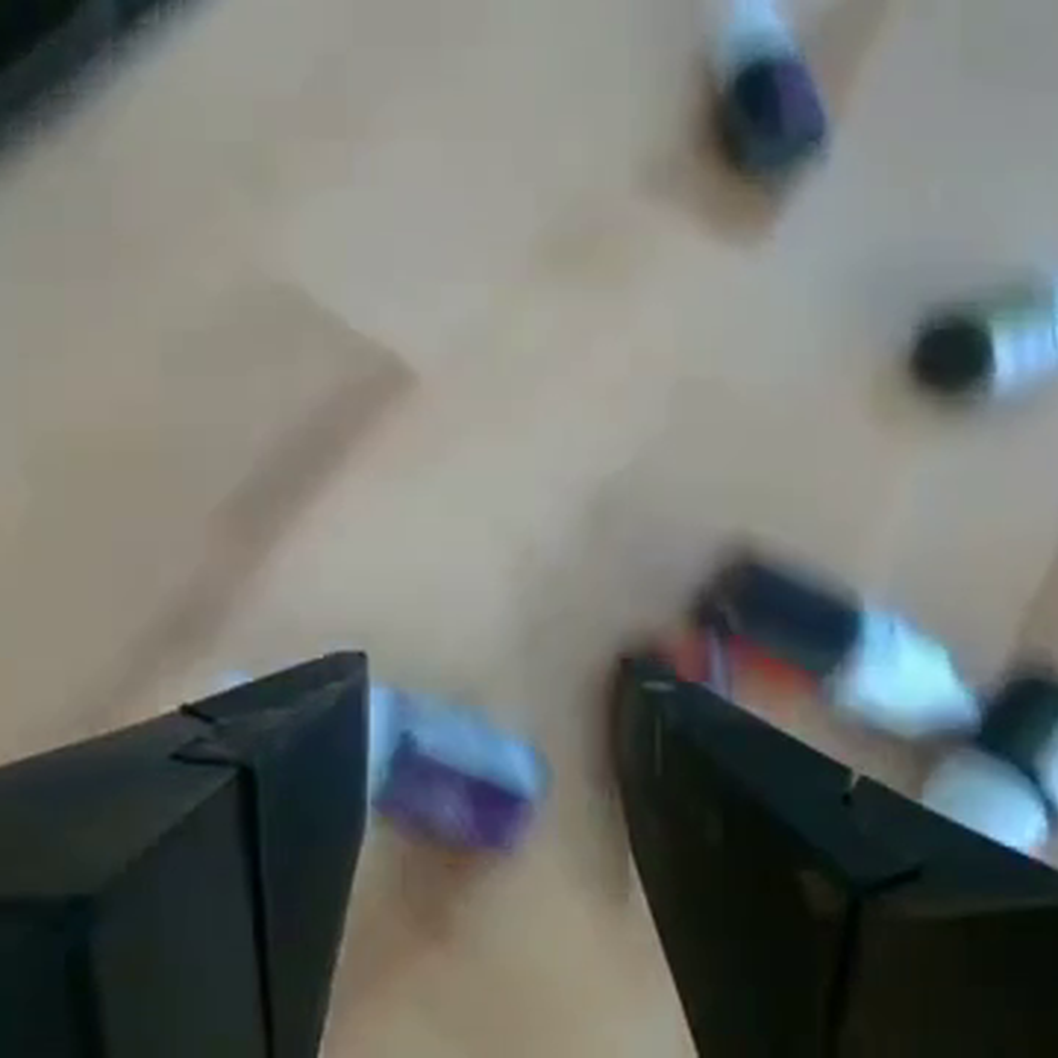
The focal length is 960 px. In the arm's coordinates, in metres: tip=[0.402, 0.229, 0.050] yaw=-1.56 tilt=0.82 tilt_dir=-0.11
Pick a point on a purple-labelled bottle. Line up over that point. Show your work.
Purple-labelled bottle: pixel (454, 780)
Going straight down, the gripper lands at: (450, 762)
Offset right in the image ≈ 0.001 m
Offset up in the image ≈ -0.002 m
Image right, in the arm's axes = (cos(yaw), sin(yaw)) = (cos(-1.56), sin(-1.56)) = (0.011, -1.000)
Image up, in the arm's axes = (-sin(yaw), cos(yaw)) = (1.000, 0.011)
Move = offset right · image right + offset up · image up = 0.001 · (0.011, -1.000) + (-0.002) · (1.000, 0.011) = (-0.002, -0.001) m
Target = tip + move = (0.402, 0.229) + (-0.002, -0.001) = (0.400, 0.228) m
Length of the move = √((-0.002)² + (-0.001)²) = 0.002 m
Lined up to begin with (within 0.02 m)? 0.002 < 0.02, so yes
